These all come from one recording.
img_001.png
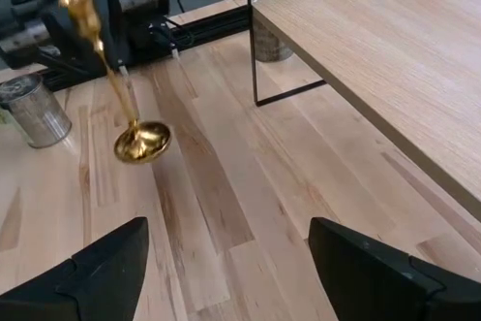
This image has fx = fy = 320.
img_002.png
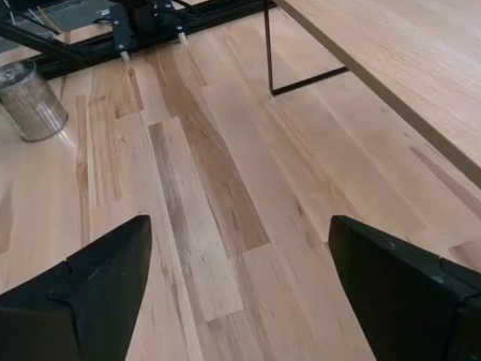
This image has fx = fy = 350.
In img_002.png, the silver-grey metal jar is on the left.
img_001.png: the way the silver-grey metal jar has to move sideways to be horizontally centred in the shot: right.
